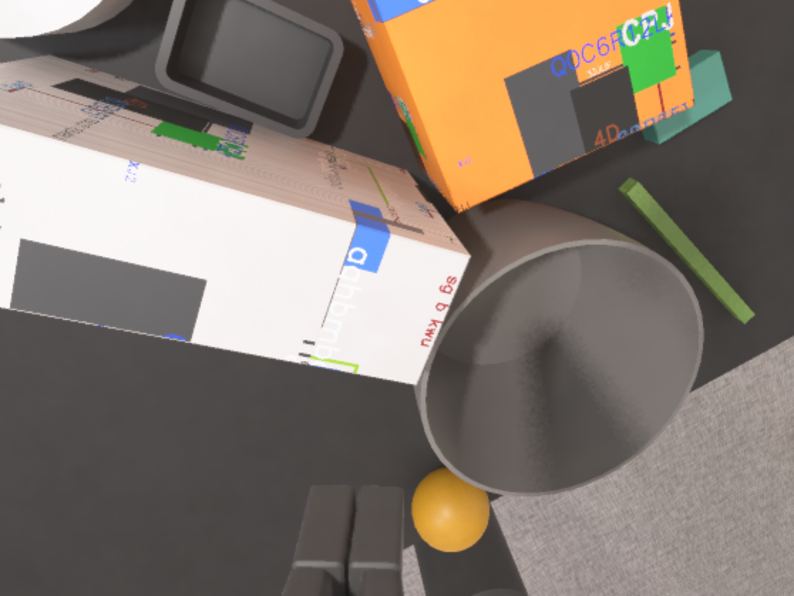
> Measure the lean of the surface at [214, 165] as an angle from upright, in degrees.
approximately 0°
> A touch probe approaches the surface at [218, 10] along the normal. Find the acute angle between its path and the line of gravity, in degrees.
approximately 0°
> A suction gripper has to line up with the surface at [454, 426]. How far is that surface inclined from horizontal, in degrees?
approximately 84°
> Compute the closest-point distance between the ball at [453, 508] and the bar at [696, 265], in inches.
approximately 9 in
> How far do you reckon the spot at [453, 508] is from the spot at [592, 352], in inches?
approximately 6 in
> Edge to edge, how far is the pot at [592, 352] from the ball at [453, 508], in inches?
approximately 3 in
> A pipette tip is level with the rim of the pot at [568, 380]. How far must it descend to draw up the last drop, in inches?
approximately 4 in
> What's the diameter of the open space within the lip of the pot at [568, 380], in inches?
approximately 6 in
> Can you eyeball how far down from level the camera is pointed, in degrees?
approximately 61°
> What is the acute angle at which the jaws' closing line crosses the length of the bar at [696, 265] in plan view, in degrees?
approximately 42°
